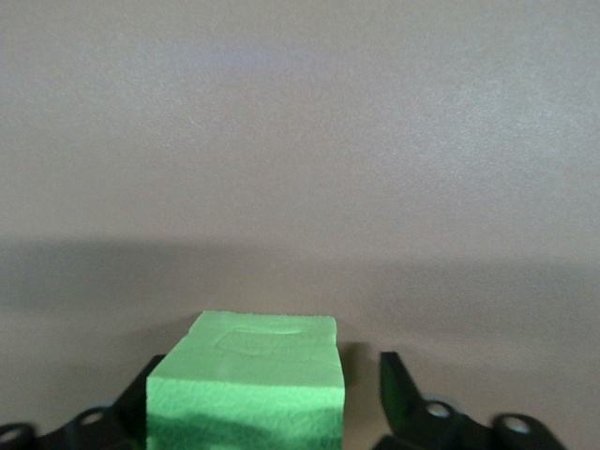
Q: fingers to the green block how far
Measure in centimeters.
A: 6 centimetres.
